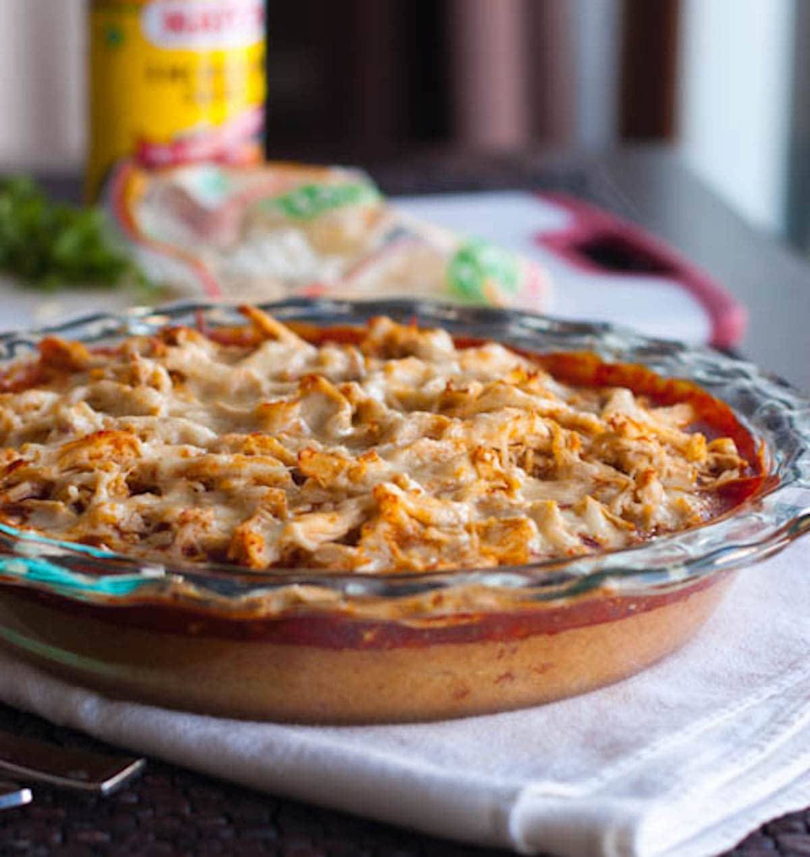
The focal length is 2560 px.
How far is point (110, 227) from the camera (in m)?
1.109
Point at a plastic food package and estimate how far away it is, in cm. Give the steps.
Location: (302, 237)
Edges: (107, 206), (546, 278)
Size in the image = sqrt((546 - 107)^2 + (278 - 206)^2) = 445 px
Real size: about 19.0 cm
Depth = focal length * real size / size in the image = 2560 * 19.0 / 445 = 109.3 cm
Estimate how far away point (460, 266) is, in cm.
103.8
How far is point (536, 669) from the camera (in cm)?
70.7
